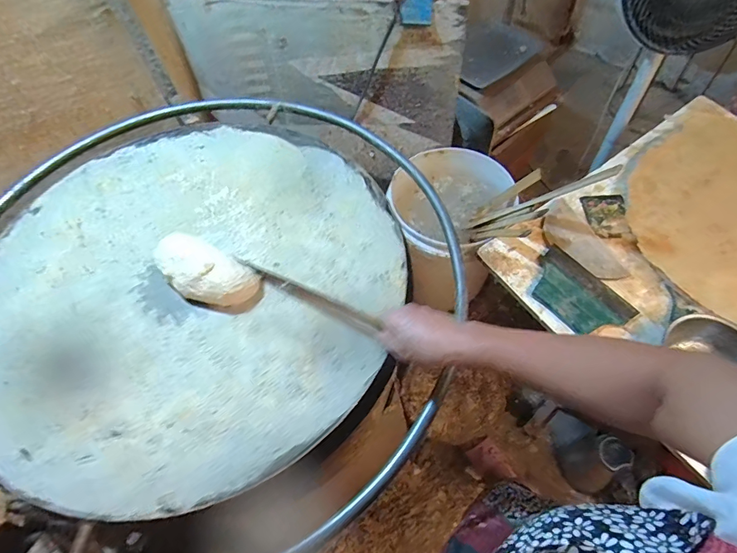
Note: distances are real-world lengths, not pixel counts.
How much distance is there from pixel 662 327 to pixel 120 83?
1182 millimetres

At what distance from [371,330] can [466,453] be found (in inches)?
35.37

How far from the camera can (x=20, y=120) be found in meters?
0.870

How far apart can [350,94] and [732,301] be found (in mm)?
905

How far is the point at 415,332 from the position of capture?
50.8cm

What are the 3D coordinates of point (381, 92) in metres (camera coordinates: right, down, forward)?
(0.031, -0.425, 1.022)

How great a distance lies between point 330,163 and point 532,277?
434 mm

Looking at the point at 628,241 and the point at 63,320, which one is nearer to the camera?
the point at 63,320

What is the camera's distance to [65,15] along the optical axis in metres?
0.831

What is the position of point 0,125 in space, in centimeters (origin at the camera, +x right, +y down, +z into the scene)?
(-67.0, -27.6, 85.1)

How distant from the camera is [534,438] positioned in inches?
51.47

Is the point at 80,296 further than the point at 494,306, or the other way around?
the point at 494,306

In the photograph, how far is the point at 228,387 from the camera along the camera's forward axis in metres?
0.573

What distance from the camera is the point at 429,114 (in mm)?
1047

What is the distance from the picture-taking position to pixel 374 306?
626 mm

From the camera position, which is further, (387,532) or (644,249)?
(387,532)

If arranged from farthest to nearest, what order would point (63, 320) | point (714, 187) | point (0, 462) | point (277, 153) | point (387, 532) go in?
point (387, 532), point (714, 187), point (277, 153), point (63, 320), point (0, 462)

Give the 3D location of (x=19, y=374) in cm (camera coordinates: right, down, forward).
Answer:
(-46.1, 13.1, 60.5)

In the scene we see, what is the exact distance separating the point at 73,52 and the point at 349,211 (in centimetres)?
63.8

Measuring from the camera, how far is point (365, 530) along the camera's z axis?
1218 mm

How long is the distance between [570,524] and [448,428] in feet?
2.927

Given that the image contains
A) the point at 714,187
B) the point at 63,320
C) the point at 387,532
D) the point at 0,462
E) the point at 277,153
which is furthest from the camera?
the point at 387,532

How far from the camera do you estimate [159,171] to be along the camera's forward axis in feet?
2.580
